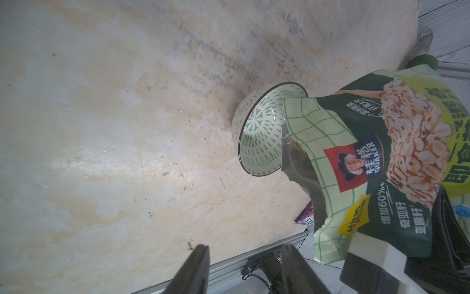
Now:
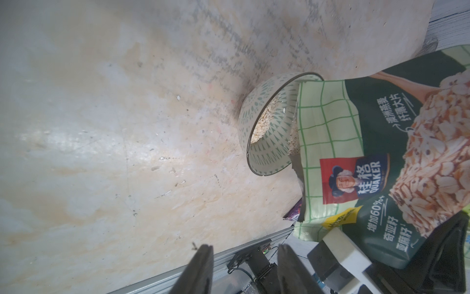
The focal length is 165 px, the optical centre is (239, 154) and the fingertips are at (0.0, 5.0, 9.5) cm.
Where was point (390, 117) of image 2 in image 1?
[363, 111]
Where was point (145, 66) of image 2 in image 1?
[152, 89]
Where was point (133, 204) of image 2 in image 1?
[149, 206]
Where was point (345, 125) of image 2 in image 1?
[330, 123]
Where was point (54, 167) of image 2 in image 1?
[87, 175]
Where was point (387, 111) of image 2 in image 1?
[358, 108]
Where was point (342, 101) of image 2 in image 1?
[320, 110]
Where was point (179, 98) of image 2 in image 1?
[182, 112]
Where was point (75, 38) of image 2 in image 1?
[101, 74]
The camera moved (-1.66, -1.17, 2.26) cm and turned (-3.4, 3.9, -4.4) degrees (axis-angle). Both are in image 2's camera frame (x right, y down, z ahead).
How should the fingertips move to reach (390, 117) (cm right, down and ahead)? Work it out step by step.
Same point in image 1: (363, 111)
Lens distortion: small
With the camera's turn undone = (363, 111) rotated by (3.4, -3.9, 4.4) degrees = (351, 112)
Parallax in x = 351 − 390 = -39 px
Pixels from centre = 351 − 239 = 112 px
Depth = (focal length × move right − pixels from centre × move ahead) / parallax = (165 × (-1.66) − 112 × 2.26) / (-39) = (-273.9 − 253.12) / (-39) = -527.02 / (-39) = 13.5 cm
Right of the camera = (x − centre x) × depth / focal length = (390 − 239) × 13.5 / 165 = 12.4 cm
Down from the camera = (y − centre y) × depth / focal length = (117 − 154) × 13.5 / 165 = -3.0 cm
Offset = (right, down, depth) − fingertips = (12.4, -3.0, 13.5) − (0.0, 5.0, 9.5) = (12.4, -8.0, 4.0) cm
Between the fingers? no
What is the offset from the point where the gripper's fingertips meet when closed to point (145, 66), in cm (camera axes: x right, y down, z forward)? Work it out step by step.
Same point in image 1: (152, 89)
Lens distortion: small
With the camera's turn undone = (152, 89) rotated by (3.4, -3.9, 4.4) degrees = (140, 67)
Parallax in x = 140 − 145 = -5 px, too small to triangulate
Depth by eye ≈ 12.6 cm
Right of the camera ≈ -7.3 cm
Down from the camera ≈ -6.4 cm
Offset = (right, down, depth) − fingertips = (-7.3, -6.4, 12.6) − (0.0, 5.0, 9.5) = (-7.3, -11.4, 3.1) cm
Between the fingers? no
